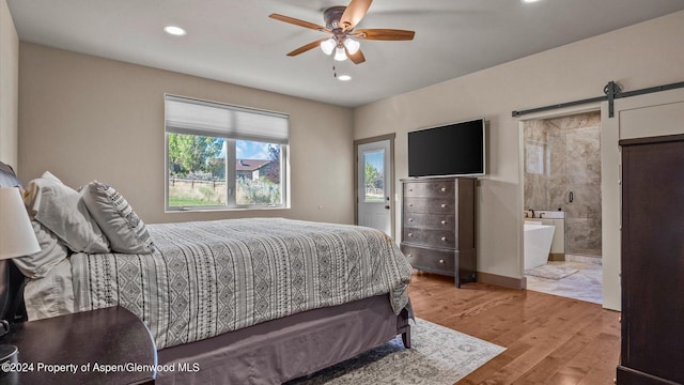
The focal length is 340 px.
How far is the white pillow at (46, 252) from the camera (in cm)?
137.1
